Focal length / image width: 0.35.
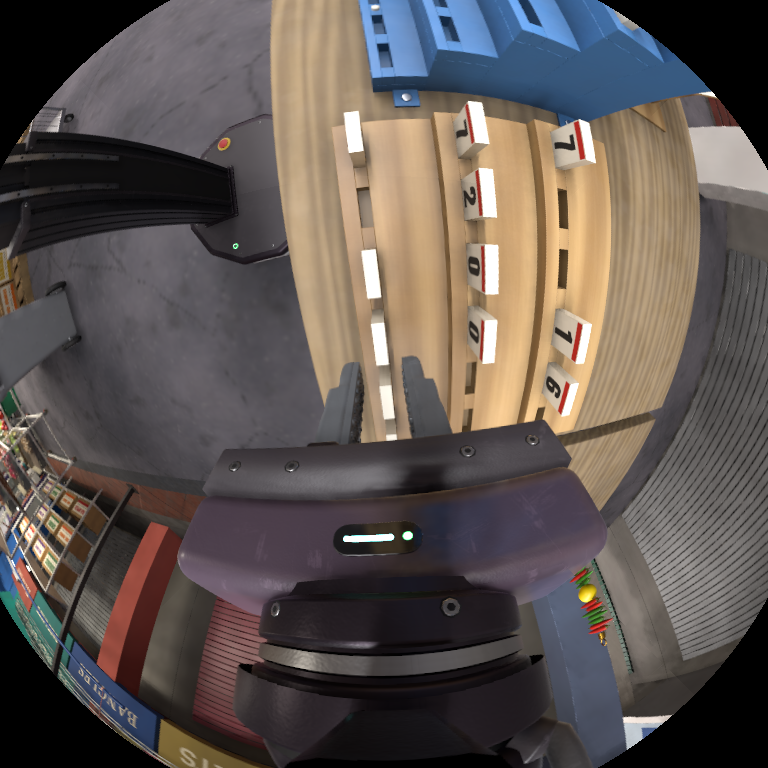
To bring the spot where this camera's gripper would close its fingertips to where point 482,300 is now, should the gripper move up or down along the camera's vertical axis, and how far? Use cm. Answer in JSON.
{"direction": "up", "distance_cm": 6.7}

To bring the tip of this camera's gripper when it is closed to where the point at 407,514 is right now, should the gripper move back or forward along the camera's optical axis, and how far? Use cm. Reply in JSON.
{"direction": "back", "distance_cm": 11.0}

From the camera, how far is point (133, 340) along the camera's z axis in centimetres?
105.1

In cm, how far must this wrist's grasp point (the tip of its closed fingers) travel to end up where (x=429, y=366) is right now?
11.2

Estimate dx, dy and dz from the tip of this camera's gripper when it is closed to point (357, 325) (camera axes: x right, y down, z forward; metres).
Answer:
(-0.026, -0.053, 0.101)

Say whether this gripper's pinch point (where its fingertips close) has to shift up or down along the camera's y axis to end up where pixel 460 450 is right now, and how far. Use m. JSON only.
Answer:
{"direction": "down", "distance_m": 0.025}

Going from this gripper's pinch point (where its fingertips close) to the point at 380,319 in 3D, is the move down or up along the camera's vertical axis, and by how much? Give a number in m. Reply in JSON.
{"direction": "up", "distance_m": 0.045}

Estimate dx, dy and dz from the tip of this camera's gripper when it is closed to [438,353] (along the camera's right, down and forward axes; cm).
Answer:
(5.5, -2.4, 9.4)

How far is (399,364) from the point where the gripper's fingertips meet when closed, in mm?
102

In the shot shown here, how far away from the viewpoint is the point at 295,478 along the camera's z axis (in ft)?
0.22

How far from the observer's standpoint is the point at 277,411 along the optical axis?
1.30m

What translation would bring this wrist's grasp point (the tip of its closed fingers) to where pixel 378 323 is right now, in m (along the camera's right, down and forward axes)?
(-0.003, -0.040, 0.035)

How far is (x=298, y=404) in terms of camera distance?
50.42 inches

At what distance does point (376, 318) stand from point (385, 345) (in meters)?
0.02

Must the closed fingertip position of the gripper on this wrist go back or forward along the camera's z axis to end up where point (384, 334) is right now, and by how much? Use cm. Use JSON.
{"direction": "forward", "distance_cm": 4.0}

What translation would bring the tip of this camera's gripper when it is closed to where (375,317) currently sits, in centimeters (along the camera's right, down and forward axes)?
(-0.6, -4.8, 5.0)

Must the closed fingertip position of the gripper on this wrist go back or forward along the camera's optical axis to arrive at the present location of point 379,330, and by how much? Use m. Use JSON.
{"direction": "forward", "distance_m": 0.038}

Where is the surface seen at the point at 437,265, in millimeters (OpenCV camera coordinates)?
(47, -104, 214)
